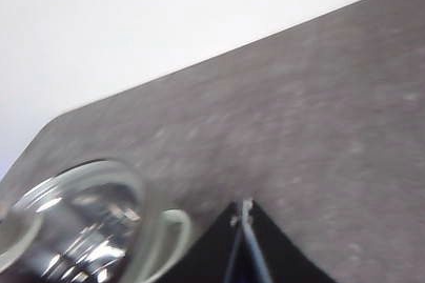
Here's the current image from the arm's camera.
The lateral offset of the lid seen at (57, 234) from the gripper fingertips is 187 mm to the left.
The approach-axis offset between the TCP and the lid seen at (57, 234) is 294 mm.
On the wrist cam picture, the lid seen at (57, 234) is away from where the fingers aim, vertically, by 209 mm down.
